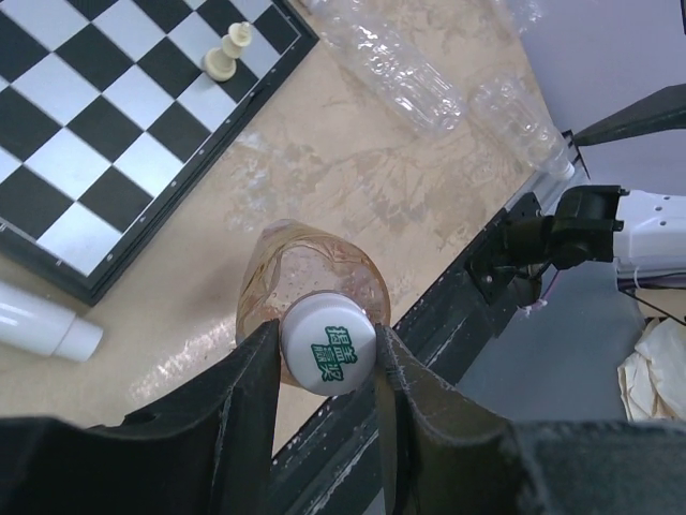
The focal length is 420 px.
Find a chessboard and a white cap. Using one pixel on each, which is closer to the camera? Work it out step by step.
Chessboard: pixel (115, 122), depth ≈ 29.4 cm
White cap: pixel (327, 332), depth ≈ 12.9 cm
Compare the depths: 12.9 < 29.4
Closer to the camera: white cap
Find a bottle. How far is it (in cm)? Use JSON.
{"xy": [308, 279], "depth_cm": 15.7}
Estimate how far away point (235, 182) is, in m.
0.365
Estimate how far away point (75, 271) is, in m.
0.272
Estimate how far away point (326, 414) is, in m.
0.395
